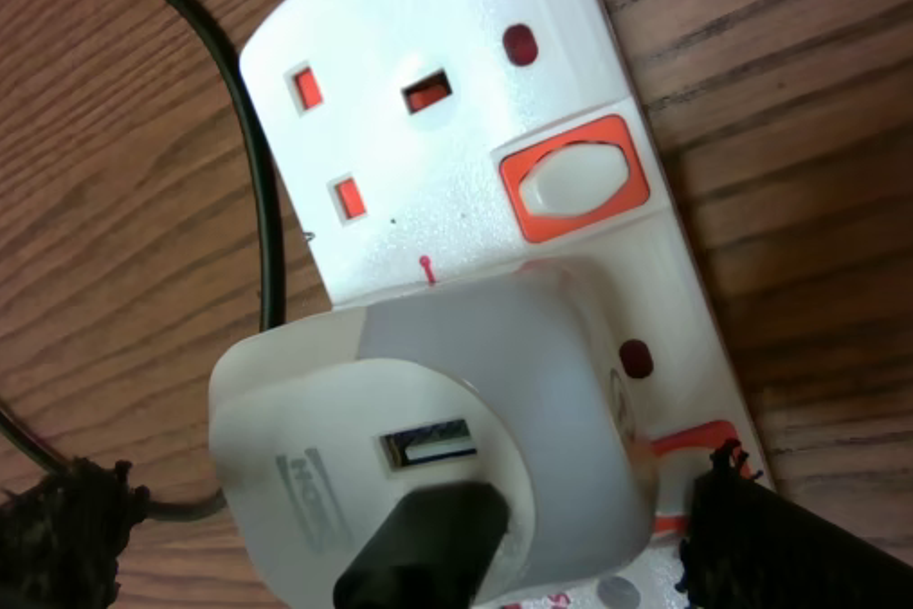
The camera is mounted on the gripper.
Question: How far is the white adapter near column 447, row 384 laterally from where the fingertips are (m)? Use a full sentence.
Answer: To be in line with the white adapter near column 447, row 384, the fingertips should slide 0.005 meters right.

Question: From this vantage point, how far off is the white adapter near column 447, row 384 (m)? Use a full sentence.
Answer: From the look of it, the white adapter near column 447, row 384 is 0.073 meters from the camera.

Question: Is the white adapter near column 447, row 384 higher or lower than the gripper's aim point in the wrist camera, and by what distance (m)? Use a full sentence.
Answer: In the tool frame, the white adapter near column 447, row 384's up/down displacement from the approach line is 0.029 meters up.

